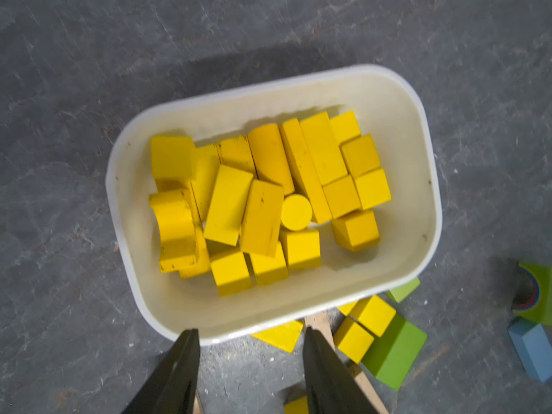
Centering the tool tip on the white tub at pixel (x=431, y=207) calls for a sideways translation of 15 centimetres to the right.
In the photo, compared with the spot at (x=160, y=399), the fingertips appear higher.
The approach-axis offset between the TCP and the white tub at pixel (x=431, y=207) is 11 centimetres.
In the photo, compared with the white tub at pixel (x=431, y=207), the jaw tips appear lower.
